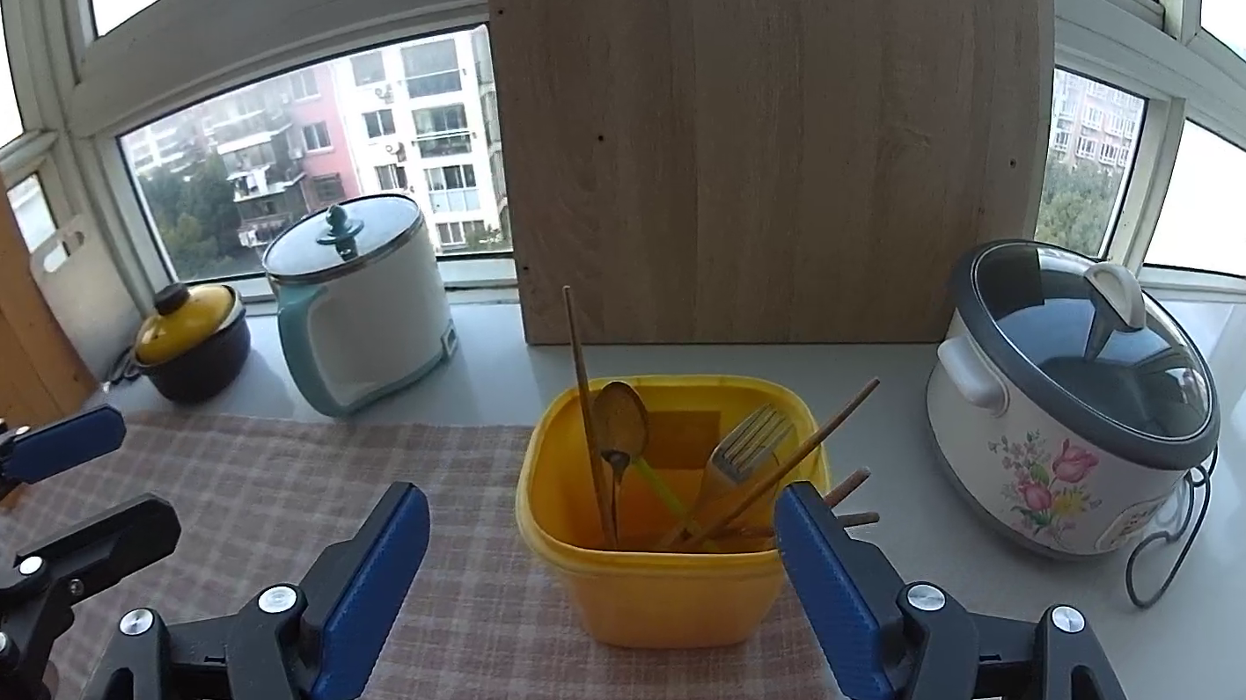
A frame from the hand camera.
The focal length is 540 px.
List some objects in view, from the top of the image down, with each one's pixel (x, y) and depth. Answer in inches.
1. white slow cooker: [363, 314], 17.4 in
2. metal spoon: [619, 415], 11.5 in
3. metal fork: [754, 441], 10.9 in
4. yellow plastic container: [625, 597], 9.3 in

